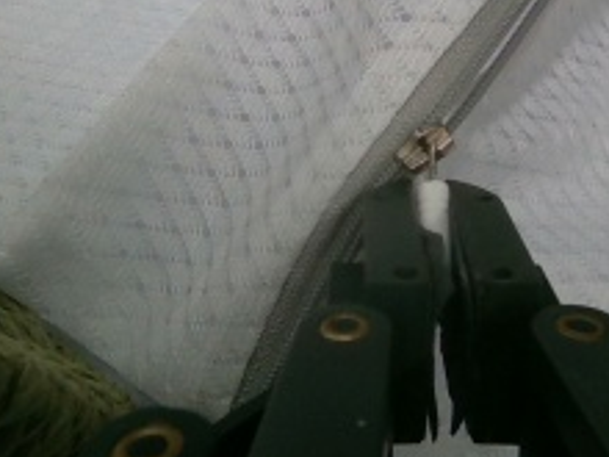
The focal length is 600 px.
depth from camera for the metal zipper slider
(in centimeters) 11.1 centimetres
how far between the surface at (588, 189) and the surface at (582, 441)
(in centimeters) 11.0 centimetres
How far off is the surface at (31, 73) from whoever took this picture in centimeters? 16.5 centimetres
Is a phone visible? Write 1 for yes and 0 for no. 0
